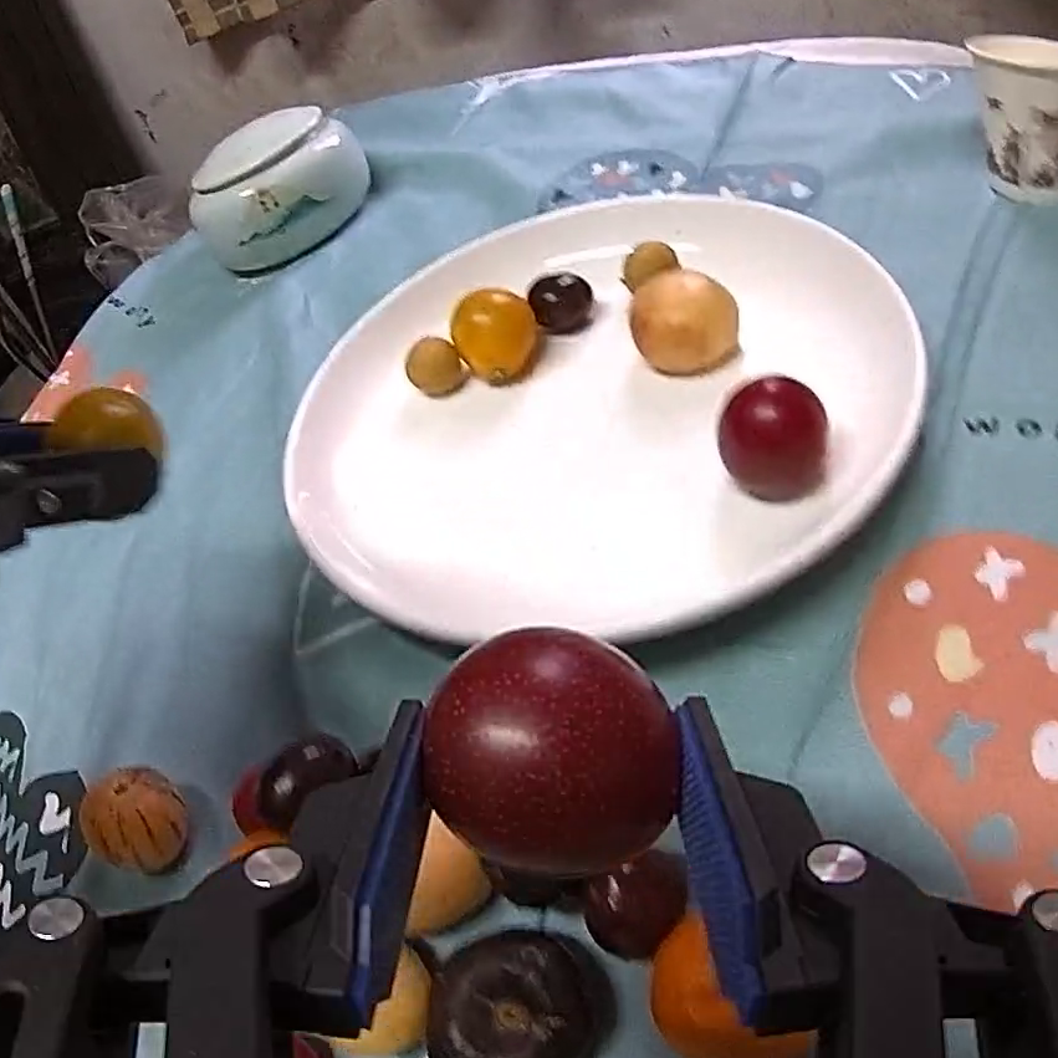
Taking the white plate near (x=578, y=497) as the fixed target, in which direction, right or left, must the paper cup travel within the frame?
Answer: left
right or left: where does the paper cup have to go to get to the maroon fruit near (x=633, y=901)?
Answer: left
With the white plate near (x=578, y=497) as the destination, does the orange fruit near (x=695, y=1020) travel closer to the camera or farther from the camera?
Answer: farther
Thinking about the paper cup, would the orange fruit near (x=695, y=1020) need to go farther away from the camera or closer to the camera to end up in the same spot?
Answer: farther
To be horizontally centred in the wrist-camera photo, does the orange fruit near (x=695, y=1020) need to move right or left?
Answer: left
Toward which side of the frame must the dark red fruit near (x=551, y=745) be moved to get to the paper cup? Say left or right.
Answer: right
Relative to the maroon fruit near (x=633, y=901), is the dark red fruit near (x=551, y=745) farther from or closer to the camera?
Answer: closer
